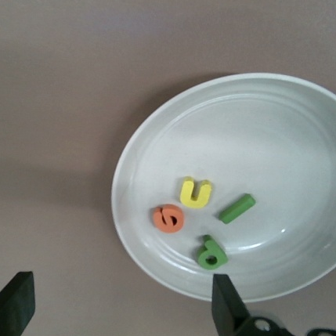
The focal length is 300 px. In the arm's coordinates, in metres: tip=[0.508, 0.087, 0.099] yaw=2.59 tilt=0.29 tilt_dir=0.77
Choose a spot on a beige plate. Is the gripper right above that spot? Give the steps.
Beige plate: pixel (301, 122)
Spot straight below the gripper: (139, 198)
Offset right in the image ≈ 0.119 m
Offset up in the image ≈ 0.065 m
Image right, in the arm's axes = (cos(yaw), sin(yaw)) = (cos(2.59), sin(2.59)) = (-0.852, 0.524)
Image up, in the arm's axes = (-sin(yaw), cos(yaw)) = (-0.524, -0.852)
Move = offset right × image right + offset up × image up = 0.119 × (-0.852, 0.524) + 0.065 × (-0.524, -0.852) = (-0.135, 0.007) m
New position = tip + move = (0.508, 0.087) + (-0.135, 0.007) = (0.373, 0.094) m
Length of the move = √((-0.135)² + 0.007²) = 0.135 m
Lined up (within 0.02 m)? 0.135 ≥ 0.02, so no
